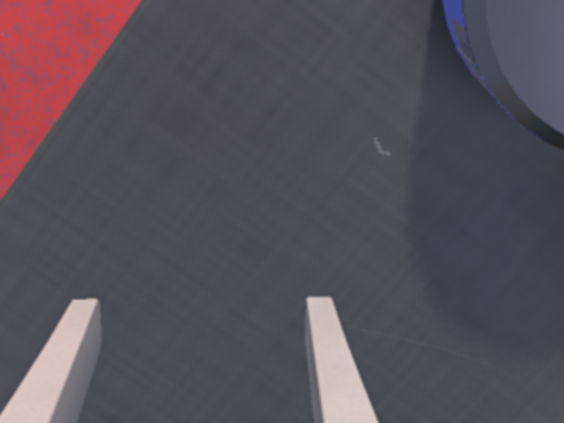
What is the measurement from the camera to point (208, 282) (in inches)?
10.04

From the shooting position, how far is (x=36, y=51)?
1095mm

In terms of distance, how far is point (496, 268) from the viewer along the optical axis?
0.254 meters

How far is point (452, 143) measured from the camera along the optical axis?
24.0 centimetres

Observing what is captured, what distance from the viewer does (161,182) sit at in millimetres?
243

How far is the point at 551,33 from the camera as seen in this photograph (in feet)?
0.635

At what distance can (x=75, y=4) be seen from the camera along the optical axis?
1.073 m
